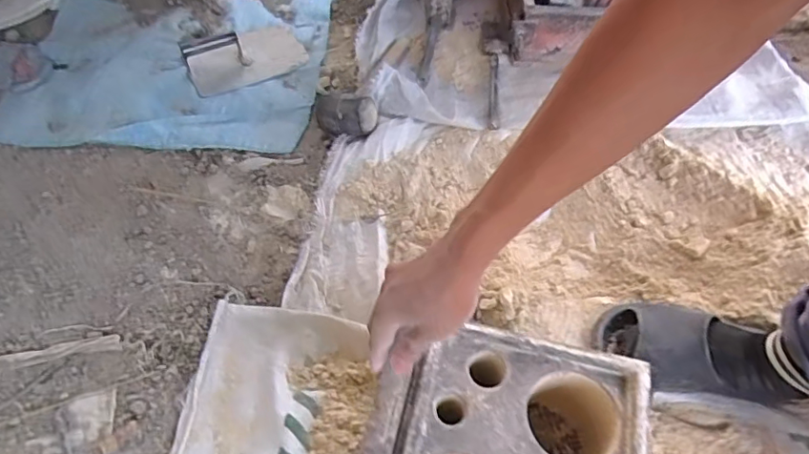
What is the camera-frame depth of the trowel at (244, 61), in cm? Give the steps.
Opposite edges: (188, 72), (302, 43)
Physical span parallel to the image plane ≈ 23.1 cm
Span in the image = √((302 − 188)² + (72 − 43)²) = 118 px
Focal length ≈ 530 px
Distance = focal length × physical span / span in the image = 530 × 23.1 / 118 = 103.8 cm
